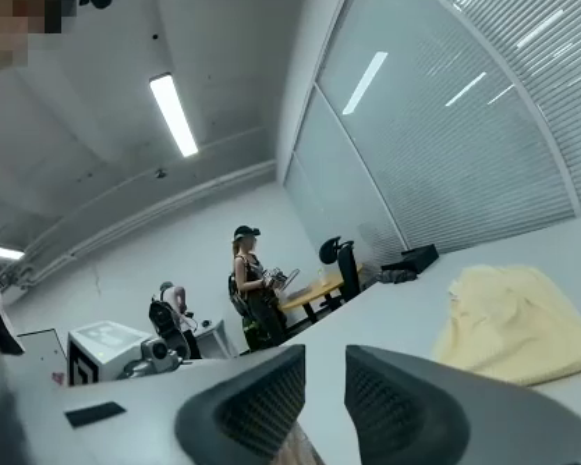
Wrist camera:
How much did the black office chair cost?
I can't tell the chair's price from a photo.
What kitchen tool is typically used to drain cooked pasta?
A colander
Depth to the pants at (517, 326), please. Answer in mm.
221 millimeters
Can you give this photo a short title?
Gripper and Cloth in a Busy Office
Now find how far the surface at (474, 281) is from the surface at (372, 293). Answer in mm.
567 millimeters
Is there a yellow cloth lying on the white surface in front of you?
Yes, there is.
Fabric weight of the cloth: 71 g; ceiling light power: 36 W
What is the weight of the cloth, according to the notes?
The notes give the cloth's weight as 71 g.
